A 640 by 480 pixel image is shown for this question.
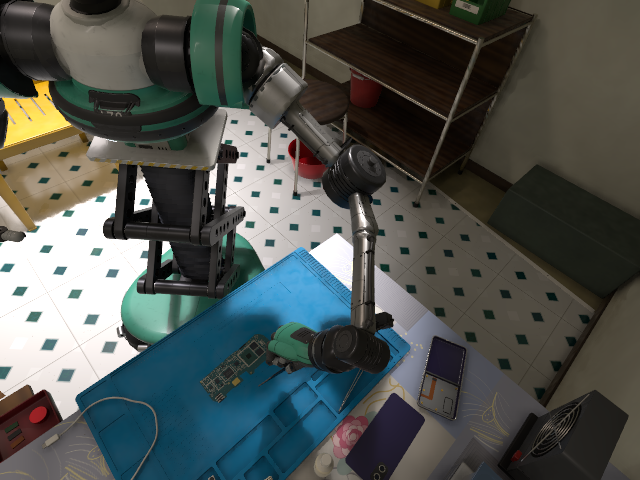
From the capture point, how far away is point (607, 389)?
1020 millimetres

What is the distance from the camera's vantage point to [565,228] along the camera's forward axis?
5.620ft

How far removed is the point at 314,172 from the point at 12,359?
61.97 inches

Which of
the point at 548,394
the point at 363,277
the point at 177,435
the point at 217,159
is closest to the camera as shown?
the point at 363,277

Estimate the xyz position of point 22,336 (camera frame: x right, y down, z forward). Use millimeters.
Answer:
(-1165, 378, 1427)

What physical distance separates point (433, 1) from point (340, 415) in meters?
1.673

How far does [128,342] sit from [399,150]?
5.311ft

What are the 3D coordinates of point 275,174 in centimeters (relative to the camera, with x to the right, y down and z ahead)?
(-26.2, -38.6, 214.7)

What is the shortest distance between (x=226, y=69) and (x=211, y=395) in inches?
22.52

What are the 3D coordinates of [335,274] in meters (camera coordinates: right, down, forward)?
(0.038, 0.083, 0.882)

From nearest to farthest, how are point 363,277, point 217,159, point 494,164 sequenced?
point 363,277 < point 217,159 < point 494,164

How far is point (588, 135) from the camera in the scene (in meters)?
1.749

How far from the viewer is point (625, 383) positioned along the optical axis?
0.956 meters

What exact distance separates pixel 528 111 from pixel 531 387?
1.351 metres

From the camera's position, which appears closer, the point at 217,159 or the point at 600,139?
the point at 217,159

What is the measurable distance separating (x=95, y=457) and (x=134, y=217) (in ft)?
1.929

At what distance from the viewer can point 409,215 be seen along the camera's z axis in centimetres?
201.6

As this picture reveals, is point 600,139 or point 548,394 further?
point 600,139

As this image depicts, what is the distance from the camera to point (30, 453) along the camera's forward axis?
23.86 inches

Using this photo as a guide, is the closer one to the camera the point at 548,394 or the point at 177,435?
the point at 177,435

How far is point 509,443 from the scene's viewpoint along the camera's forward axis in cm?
67.2

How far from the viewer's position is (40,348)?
4.604 feet

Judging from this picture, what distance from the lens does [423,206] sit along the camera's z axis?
6.793 feet
